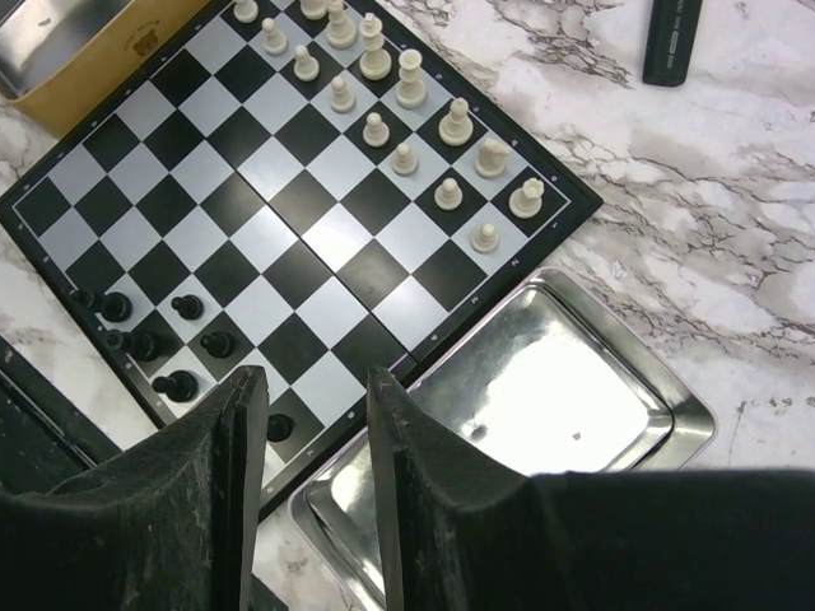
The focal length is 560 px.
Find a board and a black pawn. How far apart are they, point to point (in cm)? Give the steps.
Board: at (217, 194), depth ≈ 35.1 cm
Black pawn: at (178, 385), depth ≈ 32.6 cm
Difference across the image ≈ 11.9 cm
Depth difference = 35.1 - 32.6 = 2.5 cm
Straight-line distance = sqrt(difference across the image^2 + depth difference^2) = sqrt(11.9^2 + 2.5^2) = 12.2 cm
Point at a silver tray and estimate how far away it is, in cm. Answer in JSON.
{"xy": [550, 387], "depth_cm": 31.4}
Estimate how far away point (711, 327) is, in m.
0.309
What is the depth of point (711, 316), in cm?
31.0
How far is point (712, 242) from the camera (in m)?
0.317
